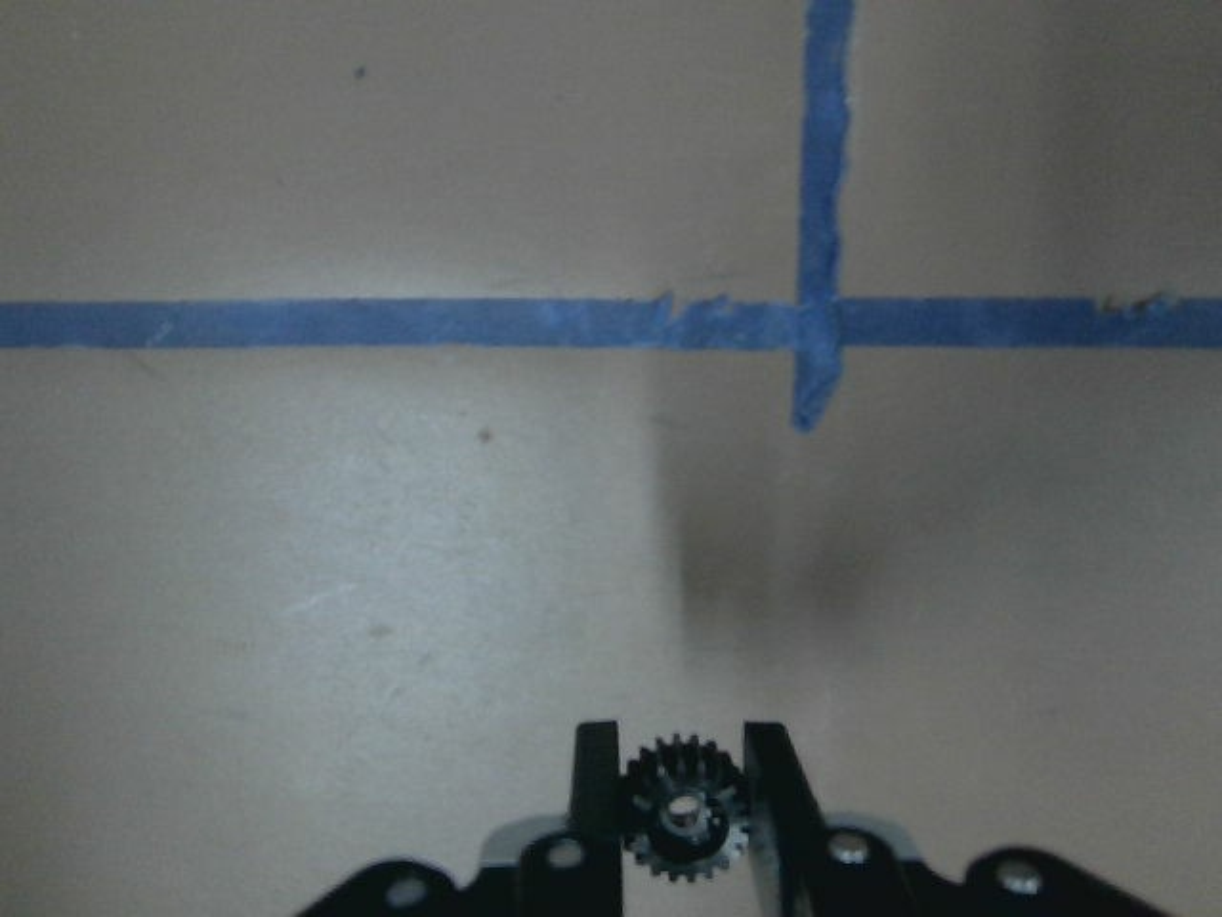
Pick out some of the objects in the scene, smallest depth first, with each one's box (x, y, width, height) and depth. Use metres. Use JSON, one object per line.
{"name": "blue tape", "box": [838, 298, 384, 50], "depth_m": 0.182}
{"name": "blue tape", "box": [0, 296, 798, 54], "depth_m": 0.184}
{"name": "blue tape", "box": [792, 0, 61, 432], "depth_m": 0.184}

